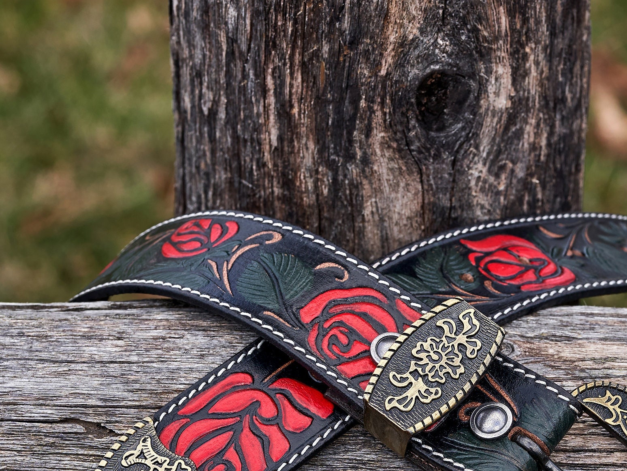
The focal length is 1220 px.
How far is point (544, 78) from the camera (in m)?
0.40
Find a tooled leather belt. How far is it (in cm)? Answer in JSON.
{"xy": [418, 401], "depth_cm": 34.0}
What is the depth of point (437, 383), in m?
0.34
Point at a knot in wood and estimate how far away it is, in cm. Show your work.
Position in the image: (441, 99)
Edges: (427, 130), (455, 71)
Span in the image = sqrt((455 - 427)^2 + (130 - 71)^2) = 65 px
True span: about 2.1 cm
Distance = focal length * true span / span in the image = 1220 * 2.1 / 65 = 39.4 cm
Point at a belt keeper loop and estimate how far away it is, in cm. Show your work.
Position in the image: (427, 371)
Edges: (372, 433), (481, 313)
Span in the image = sqrt((481 - 372)^2 + (433 - 313)^2) = 162 px
True span: about 4.5 cm
Distance = focal length * true span / span in the image = 1220 * 4.5 / 162 = 33.9 cm
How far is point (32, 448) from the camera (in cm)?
35.8
